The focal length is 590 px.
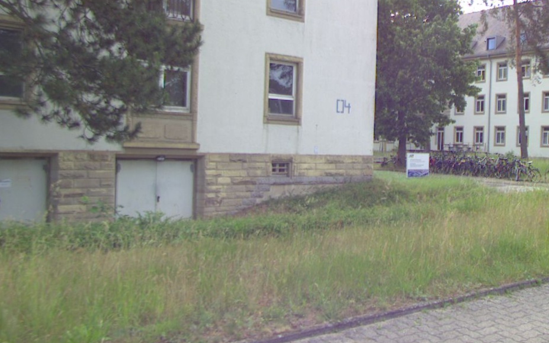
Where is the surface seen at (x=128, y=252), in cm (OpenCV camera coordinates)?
(-153, 82, 652)

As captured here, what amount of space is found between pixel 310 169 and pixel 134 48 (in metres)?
10.6

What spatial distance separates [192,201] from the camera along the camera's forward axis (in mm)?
18804

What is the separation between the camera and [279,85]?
23.4m

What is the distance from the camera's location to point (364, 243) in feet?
22.0

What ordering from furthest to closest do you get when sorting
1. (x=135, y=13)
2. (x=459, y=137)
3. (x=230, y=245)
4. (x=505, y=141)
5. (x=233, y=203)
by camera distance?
1. (x=459, y=137)
2. (x=505, y=141)
3. (x=233, y=203)
4. (x=135, y=13)
5. (x=230, y=245)

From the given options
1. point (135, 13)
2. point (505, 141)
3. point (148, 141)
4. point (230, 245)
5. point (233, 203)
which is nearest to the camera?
point (230, 245)

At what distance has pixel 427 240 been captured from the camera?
22.8 feet

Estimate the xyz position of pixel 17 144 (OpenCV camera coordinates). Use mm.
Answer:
(-6417, -680, 15724)

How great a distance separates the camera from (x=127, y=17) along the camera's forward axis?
11600mm

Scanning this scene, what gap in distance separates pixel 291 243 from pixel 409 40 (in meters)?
27.8

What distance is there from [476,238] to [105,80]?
5728mm

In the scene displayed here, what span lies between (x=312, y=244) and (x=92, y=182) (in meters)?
11.2

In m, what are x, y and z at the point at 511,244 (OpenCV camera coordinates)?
(2.87, 0.85, 6.85)

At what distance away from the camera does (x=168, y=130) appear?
17.7 meters

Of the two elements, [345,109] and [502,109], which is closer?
[345,109]

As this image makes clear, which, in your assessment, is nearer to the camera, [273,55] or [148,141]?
[148,141]

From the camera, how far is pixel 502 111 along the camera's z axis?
206 ft

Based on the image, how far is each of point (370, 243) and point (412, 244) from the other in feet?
1.70

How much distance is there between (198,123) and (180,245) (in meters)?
11.9

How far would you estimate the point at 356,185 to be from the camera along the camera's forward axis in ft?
66.1

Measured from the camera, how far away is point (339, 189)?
20.3m

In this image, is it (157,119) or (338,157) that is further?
(338,157)
